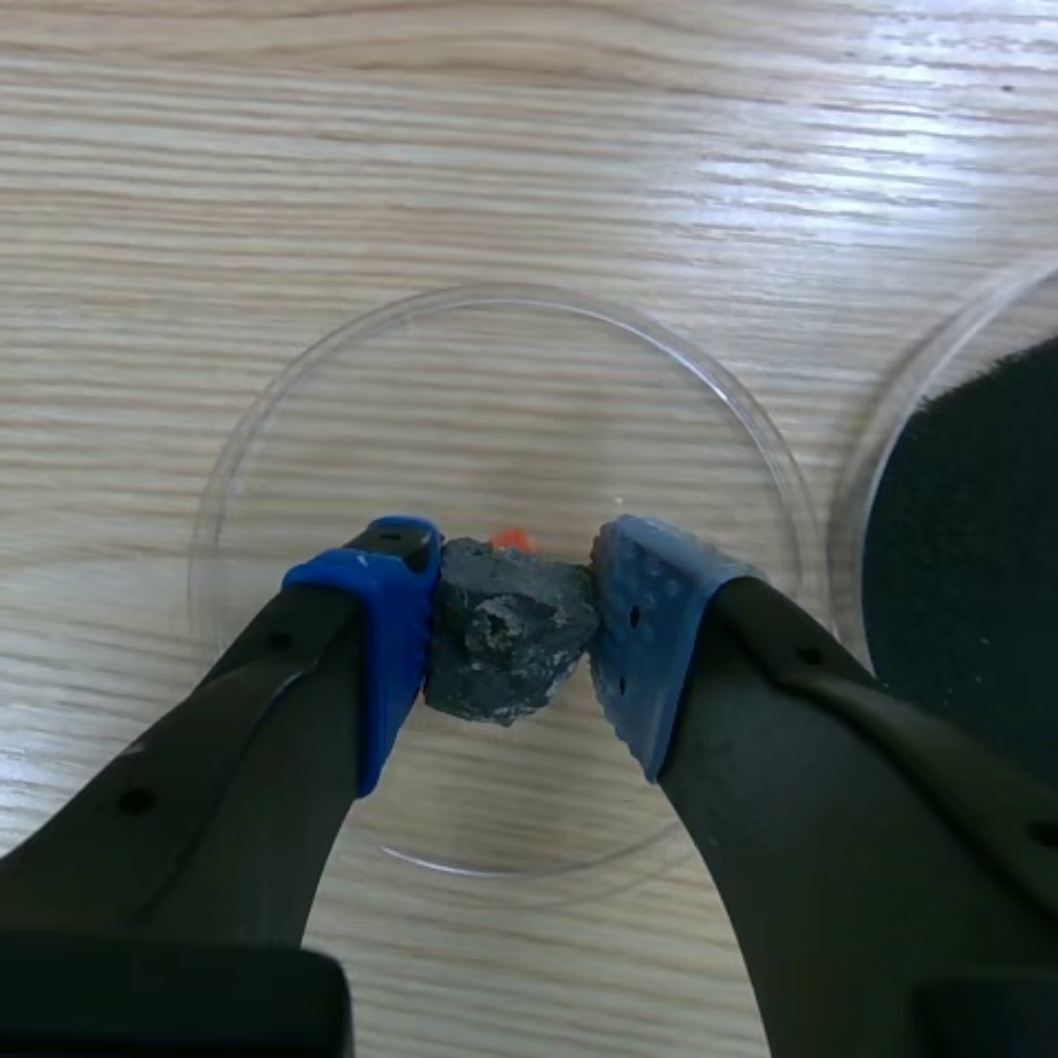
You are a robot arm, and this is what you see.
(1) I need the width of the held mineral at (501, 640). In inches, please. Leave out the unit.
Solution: 0.9
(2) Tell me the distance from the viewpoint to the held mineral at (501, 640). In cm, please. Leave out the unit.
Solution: 13.0
